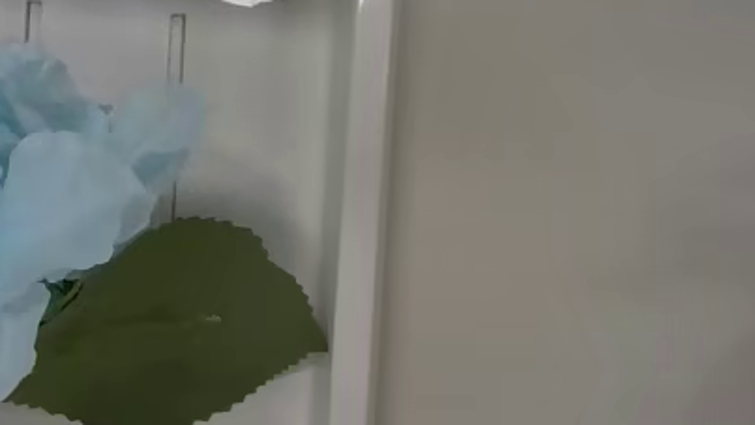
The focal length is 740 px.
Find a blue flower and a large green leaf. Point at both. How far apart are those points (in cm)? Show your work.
Blue flower: at (21, 180), depth ~ 15.5 cm
Large green leaf: at (175, 324), depth ~ 24.8 cm
Gap across the image ~ 4.0 cm
Depth gap = 24.8 - 15.5 = 9.3 cm
Distance = sqrt(gap across the image**2 + depth gap**2) = sqrt(4.0**2 + 9.3**2) = 10.1 cm
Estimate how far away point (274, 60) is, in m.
0.265
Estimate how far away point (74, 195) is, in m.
0.156
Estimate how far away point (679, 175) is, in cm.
29.4
